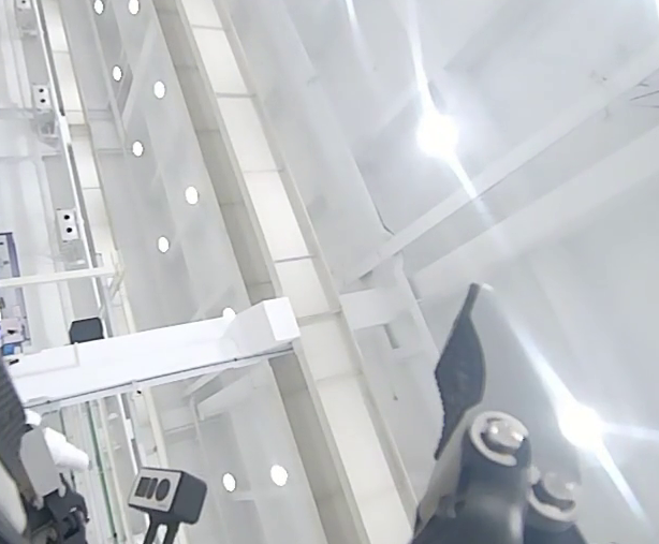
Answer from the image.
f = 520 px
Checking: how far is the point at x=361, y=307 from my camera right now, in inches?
190.4 in.

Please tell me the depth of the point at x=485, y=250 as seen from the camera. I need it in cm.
Its depth is about 420.7 cm.

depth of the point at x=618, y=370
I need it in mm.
The camera is 3728 mm from the point at x=618, y=370.

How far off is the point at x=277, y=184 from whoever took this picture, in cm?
The point at x=277, y=184 sits about 542.3 cm away.

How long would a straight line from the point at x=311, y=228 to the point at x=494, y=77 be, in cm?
I'd say 217.9 cm.

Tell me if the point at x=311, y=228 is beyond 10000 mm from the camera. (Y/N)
N

